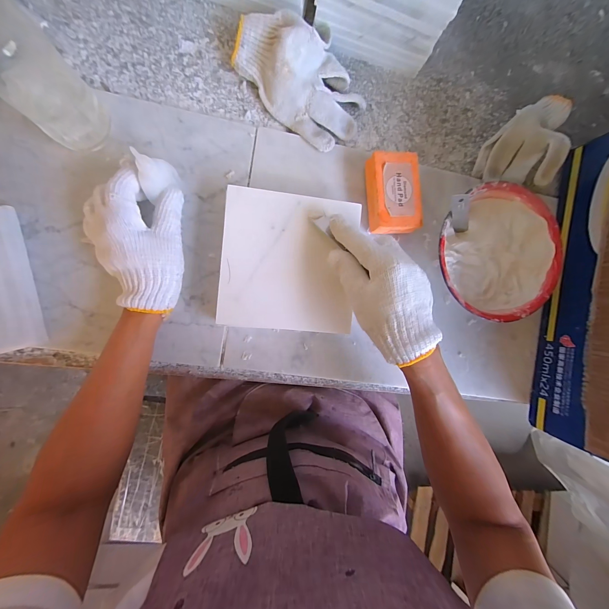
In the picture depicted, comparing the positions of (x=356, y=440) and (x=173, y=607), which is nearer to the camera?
(x=173, y=607)

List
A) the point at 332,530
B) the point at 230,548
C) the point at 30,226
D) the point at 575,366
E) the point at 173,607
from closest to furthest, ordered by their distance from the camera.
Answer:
the point at 173,607
the point at 230,548
the point at 332,530
the point at 30,226
the point at 575,366

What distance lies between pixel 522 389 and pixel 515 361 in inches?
1.66

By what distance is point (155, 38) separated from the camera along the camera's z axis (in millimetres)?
320

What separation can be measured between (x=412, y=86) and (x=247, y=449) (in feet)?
1.809

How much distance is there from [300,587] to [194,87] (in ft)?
1.676

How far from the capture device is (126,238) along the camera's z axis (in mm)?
246

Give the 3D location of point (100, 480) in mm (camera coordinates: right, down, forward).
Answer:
(-190, 164, 245)

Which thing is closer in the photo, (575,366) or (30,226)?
(30,226)

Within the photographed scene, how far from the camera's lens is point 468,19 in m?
0.382

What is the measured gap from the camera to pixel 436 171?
0.370m

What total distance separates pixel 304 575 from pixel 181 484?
0.246 metres

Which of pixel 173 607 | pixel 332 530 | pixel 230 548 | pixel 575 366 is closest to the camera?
pixel 173 607

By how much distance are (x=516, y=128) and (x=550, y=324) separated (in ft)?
0.878

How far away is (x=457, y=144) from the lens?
37.8 centimetres

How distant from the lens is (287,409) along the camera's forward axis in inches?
15.26

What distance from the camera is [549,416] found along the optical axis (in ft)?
1.161

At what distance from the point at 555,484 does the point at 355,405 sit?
1.257 m

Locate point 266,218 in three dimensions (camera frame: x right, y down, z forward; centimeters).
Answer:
(-4.2, -9.6, 29.3)

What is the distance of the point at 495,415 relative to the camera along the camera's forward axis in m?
1.246

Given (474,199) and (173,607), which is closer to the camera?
(173,607)

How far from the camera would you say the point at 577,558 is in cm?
94.8

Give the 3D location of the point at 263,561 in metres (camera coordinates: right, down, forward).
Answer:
(-0.031, 0.193, 0.198)
